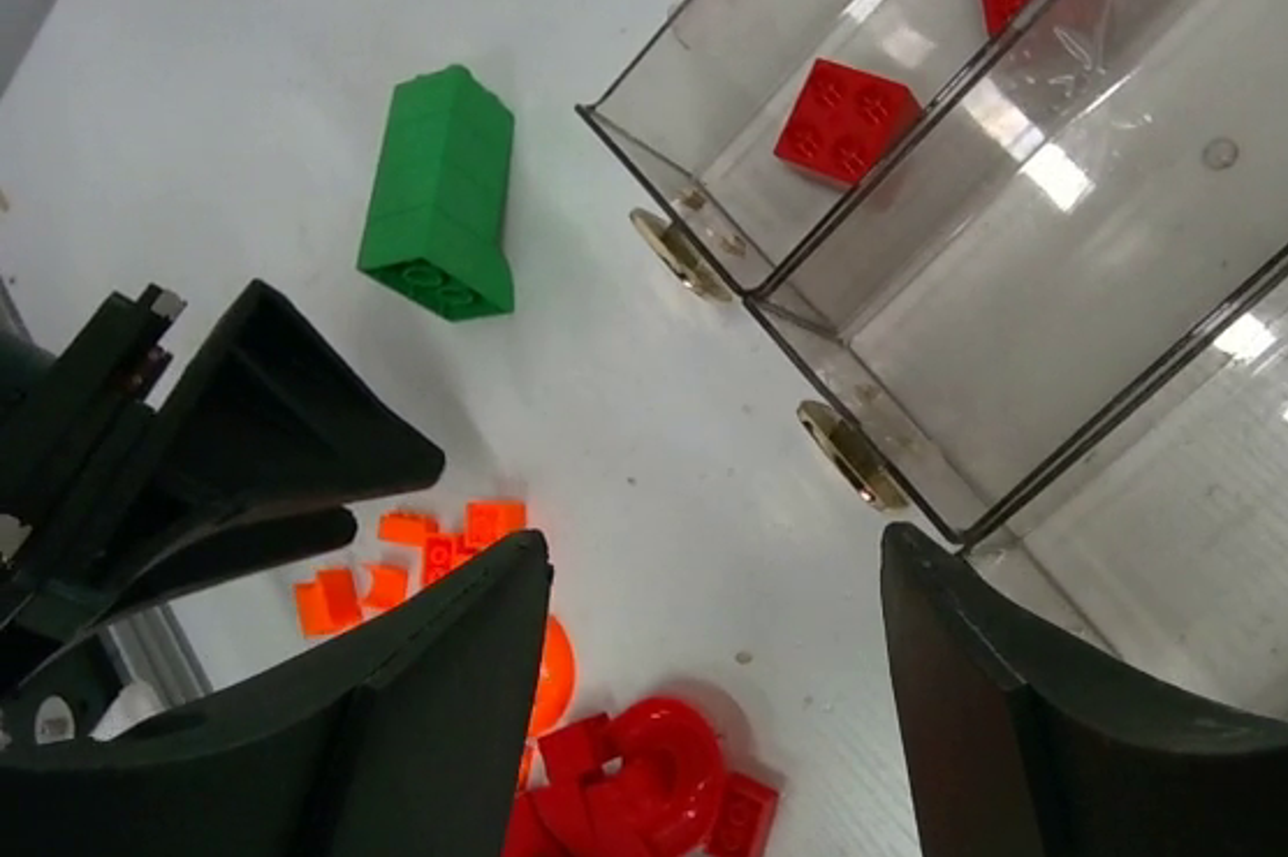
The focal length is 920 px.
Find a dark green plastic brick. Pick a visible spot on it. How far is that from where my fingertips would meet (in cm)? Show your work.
Where the fingertips would meet: pixel (713, 547), depth ≈ 14.9 cm
Dark green plastic brick: pixel (434, 214), depth ≈ 30.7 cm
Ahead = object depth - fingertip depth = 30.7 - 14.9 = 15.8 cm
Right of the fingertips ≈ -10.0 cm
Down from the fingertips ≈ -9.1 cm
Straight-line distance = √(ahead² + right² + down²) = √(15.8² + (-10.0)² + (-9.1)²) = 20.8 cm
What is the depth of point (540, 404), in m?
0.333
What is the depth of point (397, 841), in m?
0.085
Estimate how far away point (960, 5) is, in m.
0.277
